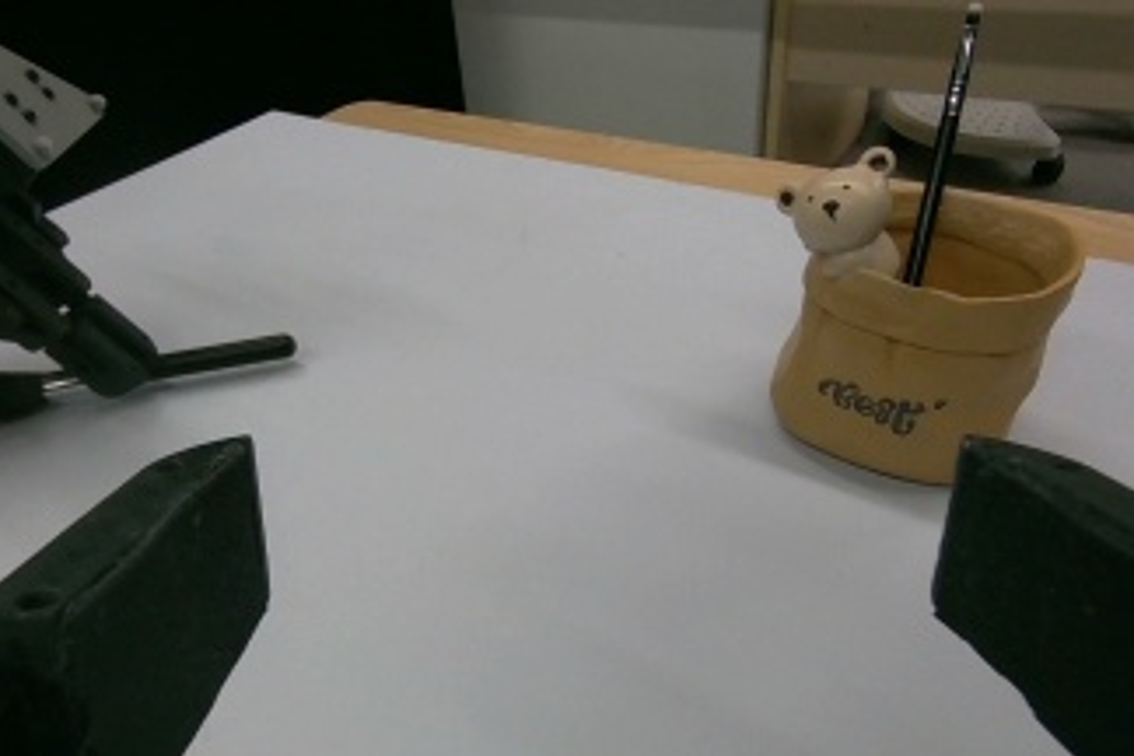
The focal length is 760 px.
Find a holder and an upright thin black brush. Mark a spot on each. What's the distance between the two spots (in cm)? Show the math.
Holder: pixel (918, 330), depth ≈ 22.4 cm
Upright thin black brush: pixel (939, 141), depth ≈ 25.5 cm
Offset across the image ≈ 7.1 cm
Depth offset = 25.5 − 22.4 = 3.1 cm
Distance = √(offset across the image² + depth offset²) = √(7.1² + 3.1²) = 7.7 cm
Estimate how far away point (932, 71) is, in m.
1.273
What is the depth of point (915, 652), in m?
0.215
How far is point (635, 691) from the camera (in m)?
0.217
